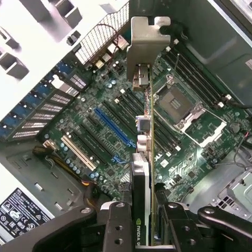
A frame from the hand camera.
what depth is the motherboard located at (95, 130) at
A) 29.1 in B) 15.8 in C) 8.6 in D) 4.7 in

B)

Tell me the distance between the camera and the spot at (115, 97).
A) 8.6 in B) 15.7 in C) 4.7 in

B)

Length of the straight line joining the spot at (214, 74) and the spot at (198, 139)?
A) 2.7 in B) 5.1 in

B)

At what distance from the camera does the spot at (199, 167) appear?
A) 15.7 in B) 64.9 in C) 31.9 in D) 131.8 in

A)

Checking: how far is the spot at (63, 29) from my camera right now?
A) 16.4 in B) 7.6 in

A)

How far away does the spot at (184, 41) sit from the point where this was shot?
A) 15.3 in B) 31.0 in

A)

From the camera, how far is the spot at (198, 139)?
A) 93.0 in B) 51.4 in C) 28.4 in D) 15.7 in

D)

How far into the scene is the spot at (223, 203), counting from the camera?
A) 72.2 in B) 33.5 in C) 15.5 in D) 7.2 in

C)

